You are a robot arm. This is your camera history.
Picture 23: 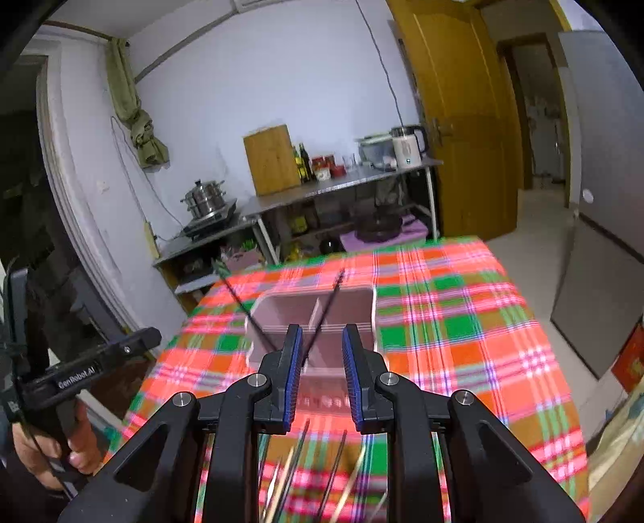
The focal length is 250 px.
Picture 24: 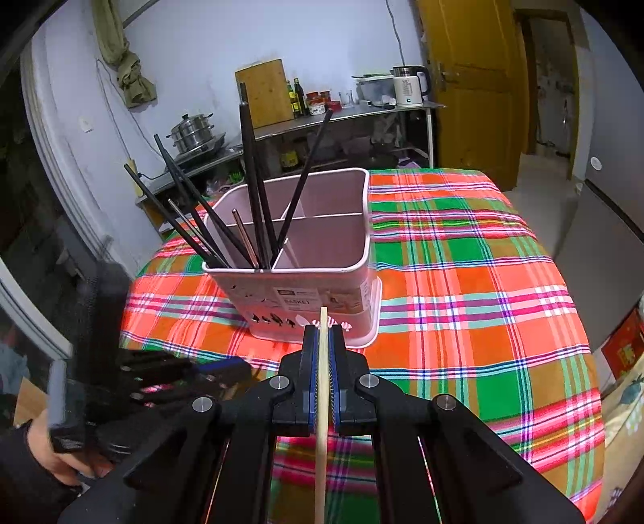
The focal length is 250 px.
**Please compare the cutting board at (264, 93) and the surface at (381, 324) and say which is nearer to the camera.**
The surface at (381, 324)

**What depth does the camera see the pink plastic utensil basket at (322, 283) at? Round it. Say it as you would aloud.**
Eighteen centimetres

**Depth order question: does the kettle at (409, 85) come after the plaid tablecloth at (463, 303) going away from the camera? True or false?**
True

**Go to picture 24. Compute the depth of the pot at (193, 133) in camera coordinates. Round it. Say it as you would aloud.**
One hundred eleven centimetres

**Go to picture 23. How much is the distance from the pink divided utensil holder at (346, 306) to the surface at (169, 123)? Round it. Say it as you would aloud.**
One hundred eighty-seven centimetres

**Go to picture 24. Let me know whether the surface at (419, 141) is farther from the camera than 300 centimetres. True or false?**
False

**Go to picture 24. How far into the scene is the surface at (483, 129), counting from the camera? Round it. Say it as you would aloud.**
One hundred nineteen centimetres

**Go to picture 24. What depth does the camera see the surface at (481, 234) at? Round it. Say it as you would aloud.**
Twenty-nine centimetres

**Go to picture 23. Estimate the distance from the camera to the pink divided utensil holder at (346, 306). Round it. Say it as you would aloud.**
Twenty-nine centimetres

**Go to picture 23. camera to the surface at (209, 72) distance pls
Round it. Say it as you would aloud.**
One hundred nineteen centimetres

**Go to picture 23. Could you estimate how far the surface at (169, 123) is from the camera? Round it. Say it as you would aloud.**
One hundred thirty-one centimetres

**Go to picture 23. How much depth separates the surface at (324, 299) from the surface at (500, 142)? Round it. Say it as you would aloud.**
Ninety-seven centimetres

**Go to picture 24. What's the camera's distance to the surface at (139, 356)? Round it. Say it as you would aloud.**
Sixteen centimetres

